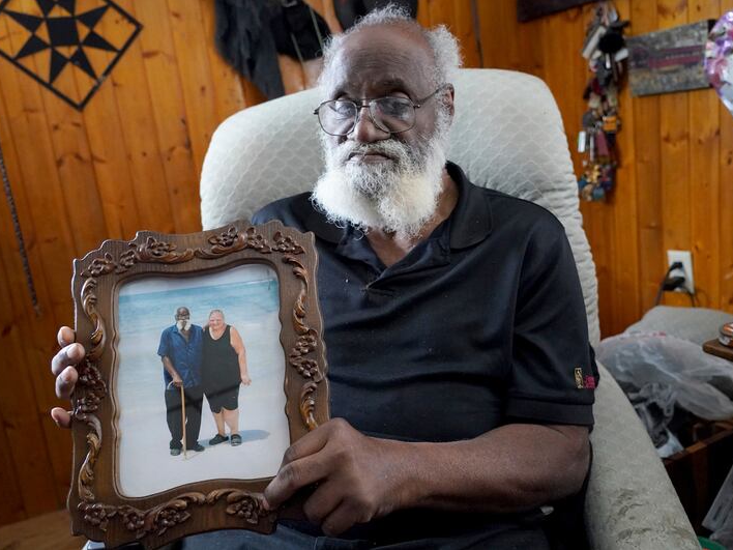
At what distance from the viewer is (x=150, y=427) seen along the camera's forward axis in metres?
0.72

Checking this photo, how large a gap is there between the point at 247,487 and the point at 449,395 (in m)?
0.39

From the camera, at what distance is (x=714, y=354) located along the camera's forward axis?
1.21 m

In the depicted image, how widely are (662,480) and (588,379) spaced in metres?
0.17

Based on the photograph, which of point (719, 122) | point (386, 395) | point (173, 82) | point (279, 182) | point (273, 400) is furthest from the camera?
point (173, 82)

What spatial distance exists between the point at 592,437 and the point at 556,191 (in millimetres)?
521

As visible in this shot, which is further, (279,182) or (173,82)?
(173,82)

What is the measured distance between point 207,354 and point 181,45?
5.72 feet

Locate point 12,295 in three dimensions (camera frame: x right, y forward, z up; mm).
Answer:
(-1172, 2037, -69)

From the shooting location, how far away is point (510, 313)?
969 millimetres

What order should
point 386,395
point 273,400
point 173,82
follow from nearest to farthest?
point 273,400 < point 386,395 < point 173,82

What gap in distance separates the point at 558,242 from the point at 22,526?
2.07 m

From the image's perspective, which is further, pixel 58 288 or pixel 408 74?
pixel 58 288

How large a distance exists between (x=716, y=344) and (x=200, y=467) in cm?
103

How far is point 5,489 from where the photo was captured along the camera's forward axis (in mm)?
2106

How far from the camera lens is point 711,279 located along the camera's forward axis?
193 centimetres

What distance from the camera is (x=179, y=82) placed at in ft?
7.12

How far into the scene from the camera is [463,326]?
3.22ft

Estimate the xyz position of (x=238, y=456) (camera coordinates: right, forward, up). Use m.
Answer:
(-0.15, 0.70, -0.21)

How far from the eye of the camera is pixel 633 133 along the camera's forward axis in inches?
82.3

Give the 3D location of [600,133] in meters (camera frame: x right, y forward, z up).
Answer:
(0.83, 2.16, 0.50)

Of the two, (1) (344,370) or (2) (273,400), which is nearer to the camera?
(2) (273,400)

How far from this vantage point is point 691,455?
1392 millimetres
